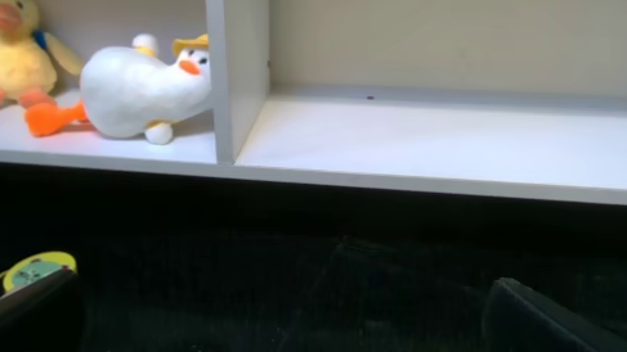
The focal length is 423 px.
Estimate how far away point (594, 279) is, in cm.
33.5
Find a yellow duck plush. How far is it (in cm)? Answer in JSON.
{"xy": [8, 55], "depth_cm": 41.2}
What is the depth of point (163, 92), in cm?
33.6
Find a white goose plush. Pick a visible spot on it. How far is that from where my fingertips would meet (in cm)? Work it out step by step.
Where the fingertips would meet: pixel (286, 281), depth ~ 9.9 cm
White goose plush: pixel (139, 90), depth ~ 33.3 cm
Ahead = object depth - fingertip depth = 33.3 - 9.9 = 23.4 cm
Right of the fingertips ~ -11.5 cm
Down from the fingertips ~ -7.9 cm
Straight-line distance = sqrt(ahead**2 + right**2 + down**2) = sqrt(23.4**2 + (-11.5)**2 + (-7.9)**2) = 27.2 cm
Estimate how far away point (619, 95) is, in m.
0.458
